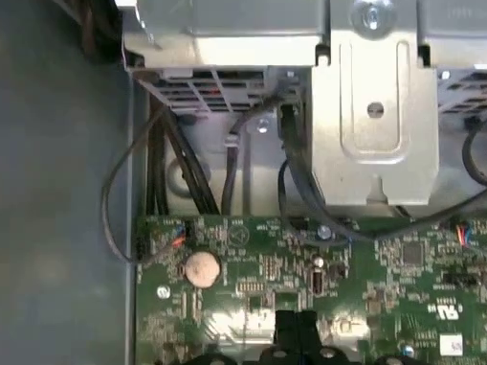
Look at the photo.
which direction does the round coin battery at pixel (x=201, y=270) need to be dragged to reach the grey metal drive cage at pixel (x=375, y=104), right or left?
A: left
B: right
B
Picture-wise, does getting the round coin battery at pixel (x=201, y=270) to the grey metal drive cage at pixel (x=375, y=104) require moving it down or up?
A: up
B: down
A
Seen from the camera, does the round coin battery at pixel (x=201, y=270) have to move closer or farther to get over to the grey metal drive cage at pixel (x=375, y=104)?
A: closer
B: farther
A
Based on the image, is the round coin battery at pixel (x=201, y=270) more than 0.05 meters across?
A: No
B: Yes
A
